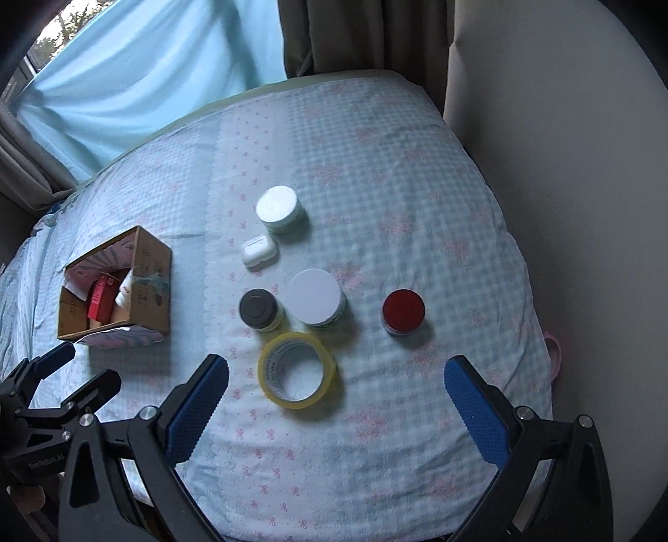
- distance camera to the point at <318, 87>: 50.7 centimetres.
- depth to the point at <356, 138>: 43.9 centimetres.
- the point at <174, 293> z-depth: 39.4 centimetres.
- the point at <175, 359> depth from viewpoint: 35.4 centimetres.
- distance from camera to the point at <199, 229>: 42.2 centimetres.
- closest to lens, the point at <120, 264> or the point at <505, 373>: The point at <505, 373>.
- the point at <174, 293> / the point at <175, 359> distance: 11.9 centimetres.
